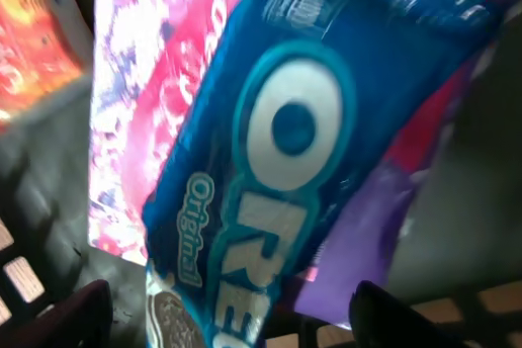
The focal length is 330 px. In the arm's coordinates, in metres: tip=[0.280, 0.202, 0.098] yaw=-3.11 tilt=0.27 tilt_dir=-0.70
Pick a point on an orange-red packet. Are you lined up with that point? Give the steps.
Orange-red packet: at (9, 61)
Going straight down, the gripper lands at: (258, 207)
Gap right in the image ≈ -0.112 m
Gap up in the image ≈ 0.071 m
Image right, in the arm's axes = (cos(yaw), sin(yaw)) = (cos(-3.11), sin(-3.11)) = (-1.000, -0.032)
Image up, in the arm's axes = (-sin(yaw), cos(yaw)) = (0.032, -1.000)
Move = gap right × image right + gap up × image up = -0.112 × (-1.000, -0.032) + 0.071 × (0.032, -1.000) = (0.114, -0.067) m
Goal = tip + move = (0.280, 0.202) + (0.114, -0.067) = (0.394, 0.135) m
Length of the move = √(0.114² + (-0.067)²) = 0.132 m
Lined up (within 0.02 m)? 0.132 ≥ 0.02, so no
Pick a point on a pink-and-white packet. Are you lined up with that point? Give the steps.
Pink-and-white packet: at (146, 120)
Going straight down, the gripper lands at: (258, 207)
Gap right in the image ≈ -0.033 m
Gap up in the image ≈ 0.048 m
Image right, in the arm's axes = (cos(yaw), sin(yaw)) = (cos(-3.11), sin(-3.11)) = (-1.000, -0.032)
Image up, in the arm's axes = (-sin(yaw), cos(yaw)) = (0.032, -1.000)
Move = gap right × image right + gap up × image up = -0.033 × (-1.000, -0.032) + 0.048 × (0.032, -1.000) = (0.035, -0.047) m
Goal = tip + move = (0.280, 0.202) + (0.035, -0.047) = (0.315, 0.155) m
Length of the move = √(0.035² + (-0.047)²) = 0.059 m
Lined up (within 0.02 m)? 0.059 ≥ 0.02, so no
